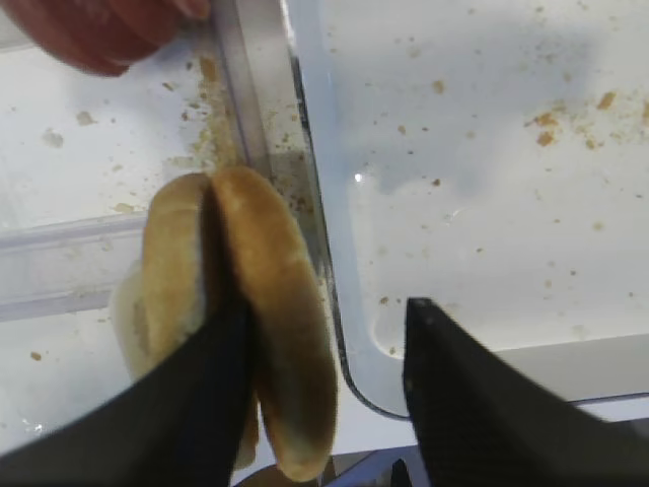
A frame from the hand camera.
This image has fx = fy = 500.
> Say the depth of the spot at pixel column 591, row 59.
The depth of the spot at pixel column 591, row 59 is 16.8 cm.
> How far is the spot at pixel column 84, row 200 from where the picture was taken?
The spot at pixel column 84, row 200 appears at a camera distance of 19.1 cm.
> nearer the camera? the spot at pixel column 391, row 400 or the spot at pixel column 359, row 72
For the spot at pixel column 391, row 400 versus the spot at pixel column 359, row 72, closer to the camera is the spot at pixel column 359, row 72.
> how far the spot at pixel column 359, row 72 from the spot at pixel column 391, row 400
The estimated distance from the spot at pixel column 391, row 400 to the spot at pixel column 359, row 72 is 12.8 cm.
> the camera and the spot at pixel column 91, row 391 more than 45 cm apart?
No.
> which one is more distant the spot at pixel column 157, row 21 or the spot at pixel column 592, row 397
Given the spot at pixel column 157, row 21 and the spot at pixel column 592, row 397, the farther one from the lens is the spot at pixel column 592, row 397.
